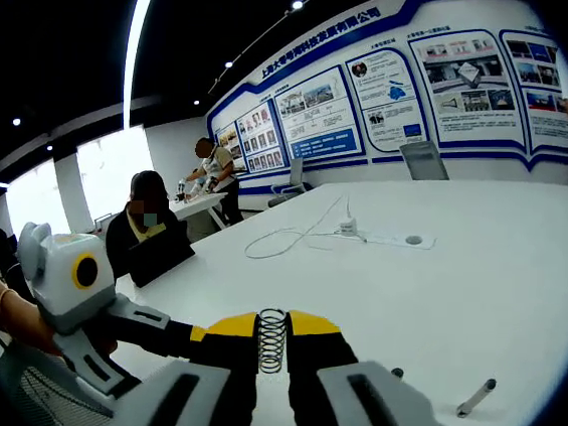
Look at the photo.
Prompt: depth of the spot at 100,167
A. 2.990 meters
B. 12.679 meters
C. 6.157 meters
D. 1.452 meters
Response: A. 2.990 meters

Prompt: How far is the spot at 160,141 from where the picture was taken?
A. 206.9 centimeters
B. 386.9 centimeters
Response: B. 386.9 centimeters

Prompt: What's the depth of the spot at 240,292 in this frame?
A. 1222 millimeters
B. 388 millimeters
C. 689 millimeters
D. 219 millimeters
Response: B. 388 millimeters

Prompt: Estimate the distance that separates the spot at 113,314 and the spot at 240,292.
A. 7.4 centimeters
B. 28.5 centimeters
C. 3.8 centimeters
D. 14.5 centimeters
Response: B. 28.5 centimeters

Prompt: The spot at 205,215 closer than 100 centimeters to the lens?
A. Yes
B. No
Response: B. No

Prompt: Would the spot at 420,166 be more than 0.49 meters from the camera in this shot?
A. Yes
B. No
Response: A. Yes

